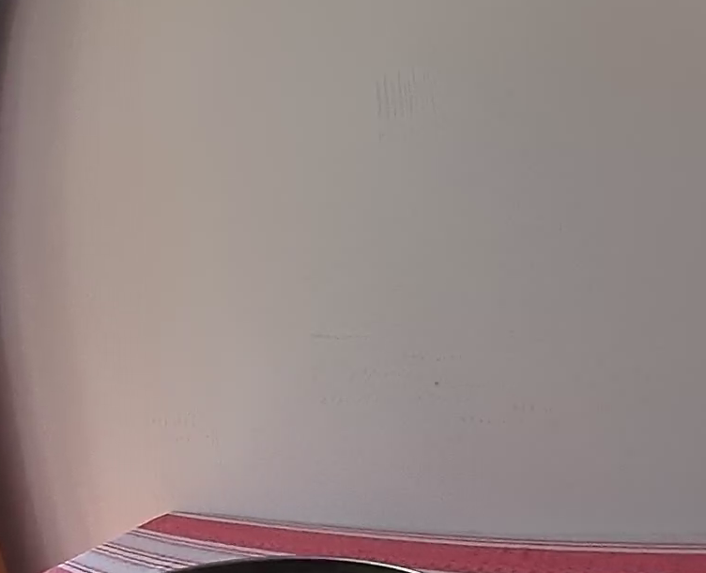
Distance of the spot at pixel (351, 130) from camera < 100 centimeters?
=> yes
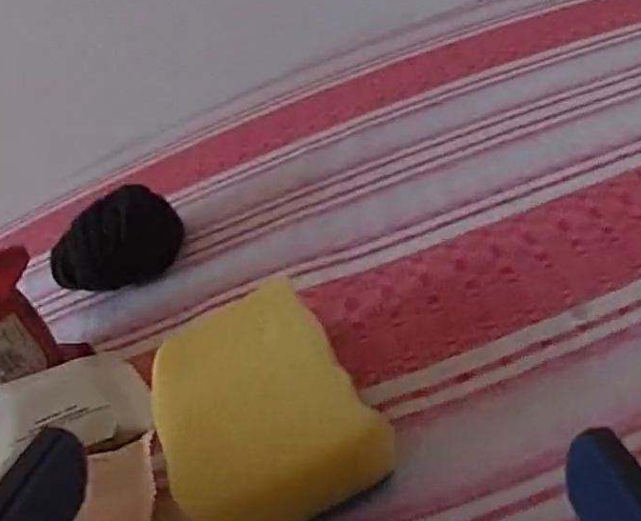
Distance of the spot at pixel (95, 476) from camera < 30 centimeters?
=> yes
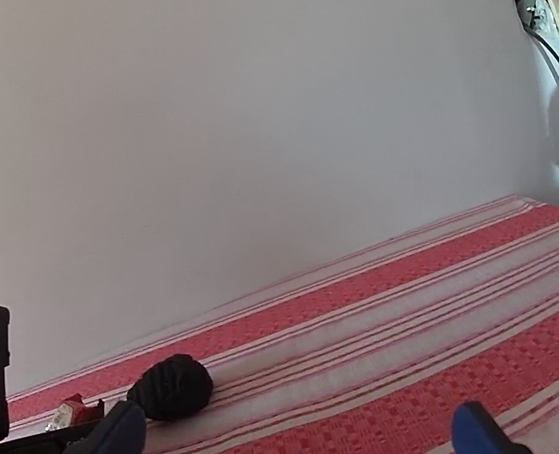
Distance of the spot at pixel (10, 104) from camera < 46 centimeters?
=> yes
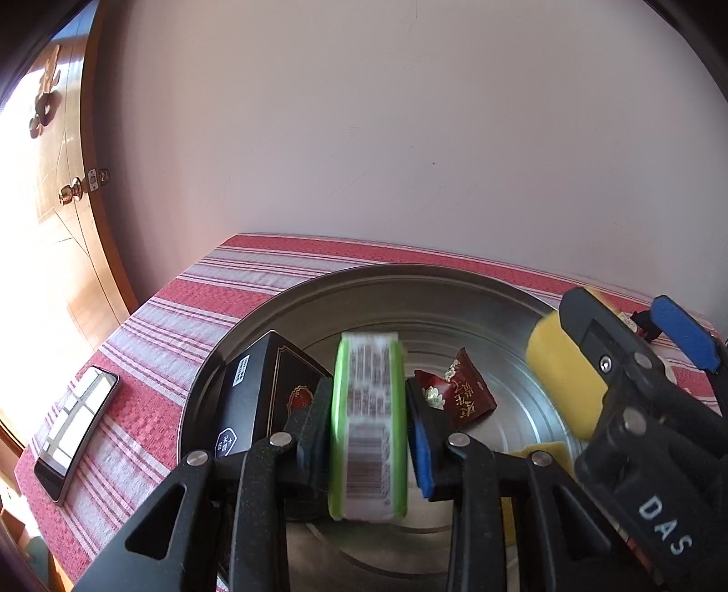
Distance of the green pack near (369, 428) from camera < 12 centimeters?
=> yes
